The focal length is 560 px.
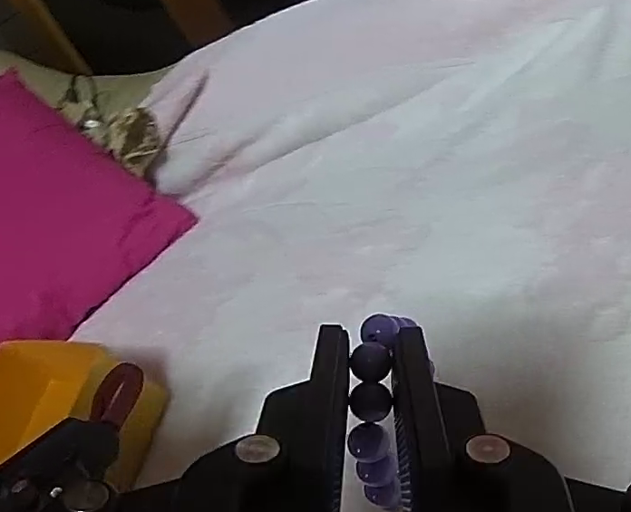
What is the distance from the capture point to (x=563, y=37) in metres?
0.432

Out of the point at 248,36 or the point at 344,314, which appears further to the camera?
the point at 248,36

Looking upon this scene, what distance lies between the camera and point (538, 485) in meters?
0.066

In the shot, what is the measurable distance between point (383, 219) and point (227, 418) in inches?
6.81

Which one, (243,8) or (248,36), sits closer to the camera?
(248,36)

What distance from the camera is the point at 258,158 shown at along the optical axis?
1.987 ft

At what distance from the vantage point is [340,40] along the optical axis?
0.581 metres

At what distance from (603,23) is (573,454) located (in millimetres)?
386

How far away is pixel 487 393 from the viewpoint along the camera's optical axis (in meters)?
0.252

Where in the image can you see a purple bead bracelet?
[370, 404]

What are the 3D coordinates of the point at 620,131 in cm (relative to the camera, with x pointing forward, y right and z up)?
(30.9, 19.3, 7.6)

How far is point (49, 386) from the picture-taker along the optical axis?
0.479 meters

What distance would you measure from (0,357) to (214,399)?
24.2cm

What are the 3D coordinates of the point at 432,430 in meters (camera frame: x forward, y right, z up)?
(0.081, 0.017, -0.027)

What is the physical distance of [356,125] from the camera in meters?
0.532

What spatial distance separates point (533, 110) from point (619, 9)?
164 mm

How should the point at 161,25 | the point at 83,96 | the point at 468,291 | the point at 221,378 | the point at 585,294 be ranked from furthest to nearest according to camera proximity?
1. the point at 161,25
2. the point at 83,96
3. the point at 221,378
4. the point at 468,291
5. the point at 585,294

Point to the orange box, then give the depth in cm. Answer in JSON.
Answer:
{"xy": [36, 400], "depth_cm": 47.2}

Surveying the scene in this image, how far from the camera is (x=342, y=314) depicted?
34.6 cm

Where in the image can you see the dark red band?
[118, 390]
